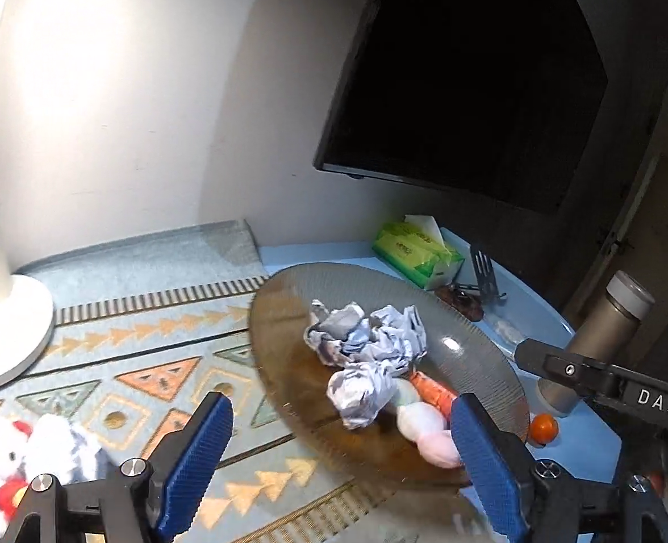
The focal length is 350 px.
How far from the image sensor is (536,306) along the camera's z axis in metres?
0.499

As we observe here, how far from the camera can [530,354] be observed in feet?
0.574

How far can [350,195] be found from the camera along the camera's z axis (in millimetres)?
565

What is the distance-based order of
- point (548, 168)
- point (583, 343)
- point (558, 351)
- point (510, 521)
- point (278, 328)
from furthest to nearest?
point (548, 168), point (583, 343), point (278, 328), point (558, 351), point (510, 521)

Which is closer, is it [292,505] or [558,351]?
[558,351]

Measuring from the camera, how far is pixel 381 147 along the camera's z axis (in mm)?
401

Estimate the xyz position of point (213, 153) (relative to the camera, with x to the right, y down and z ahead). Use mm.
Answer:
(-146, -147, 395)

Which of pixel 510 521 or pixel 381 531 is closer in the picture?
pixel 510 521

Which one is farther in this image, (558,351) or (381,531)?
(381,531)

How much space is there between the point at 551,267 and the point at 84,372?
1.687 meters

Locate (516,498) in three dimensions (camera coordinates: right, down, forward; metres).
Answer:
(0.042, 0.051, 0.060)

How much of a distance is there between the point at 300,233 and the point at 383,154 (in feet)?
0.651

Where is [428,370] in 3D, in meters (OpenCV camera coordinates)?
(0.105, 0.109, 0.369)

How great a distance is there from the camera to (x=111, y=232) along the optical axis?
36.1cm

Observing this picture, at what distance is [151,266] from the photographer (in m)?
0.390

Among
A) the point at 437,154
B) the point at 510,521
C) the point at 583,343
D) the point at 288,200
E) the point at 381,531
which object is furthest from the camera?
the point at 288,200

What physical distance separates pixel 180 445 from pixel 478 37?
20.71 inches

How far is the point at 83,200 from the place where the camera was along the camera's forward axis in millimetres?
318

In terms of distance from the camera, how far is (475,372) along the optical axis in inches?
13.61

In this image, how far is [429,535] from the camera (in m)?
0.207

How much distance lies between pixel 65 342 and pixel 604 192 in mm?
1919

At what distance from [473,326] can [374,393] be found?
182mm

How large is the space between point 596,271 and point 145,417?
6.596 feet
